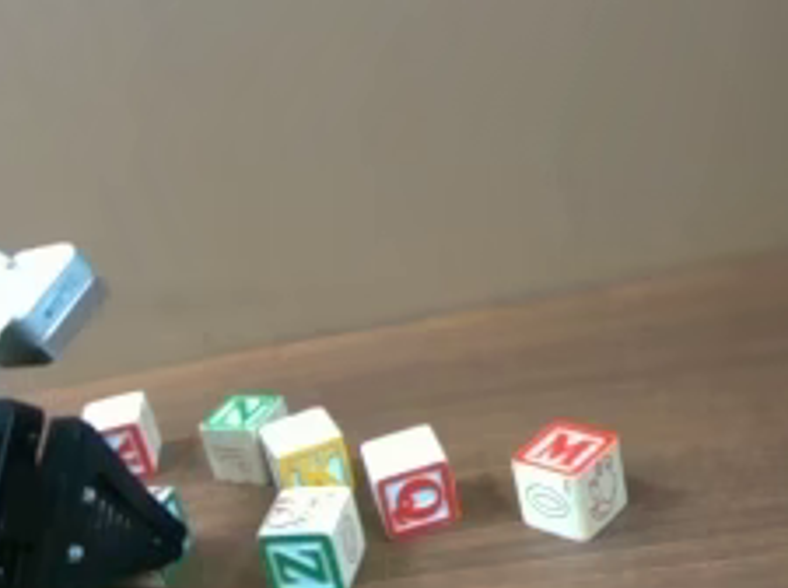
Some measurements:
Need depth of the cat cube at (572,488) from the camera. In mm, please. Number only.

419

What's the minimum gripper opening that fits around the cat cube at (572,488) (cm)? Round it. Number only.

4

